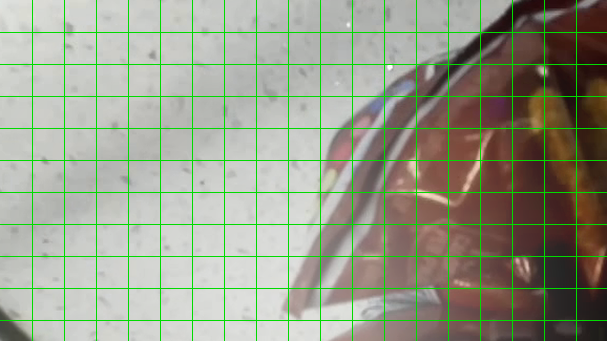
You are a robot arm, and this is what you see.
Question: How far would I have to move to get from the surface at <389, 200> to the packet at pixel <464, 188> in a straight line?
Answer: My estimate is 1.5 centimetres.

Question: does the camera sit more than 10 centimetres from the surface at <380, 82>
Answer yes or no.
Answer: yes

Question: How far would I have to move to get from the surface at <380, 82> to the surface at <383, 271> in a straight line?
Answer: Straight line: 7.1 centimetres.

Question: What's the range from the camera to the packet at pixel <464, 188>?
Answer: Looks like 13.6 centimetres.

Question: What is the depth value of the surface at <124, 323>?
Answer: Roughly 23.7 centimetres from the viewpoint.

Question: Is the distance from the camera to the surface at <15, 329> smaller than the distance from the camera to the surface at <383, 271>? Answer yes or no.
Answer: no

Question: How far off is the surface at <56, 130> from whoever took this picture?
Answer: The surface at <56, 130> sits about 22.0 centimetres away.

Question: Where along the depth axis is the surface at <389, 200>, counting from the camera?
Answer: Roughly 14.2 centimetres.

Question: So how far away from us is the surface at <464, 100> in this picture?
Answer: That's 13.8 centimetres.

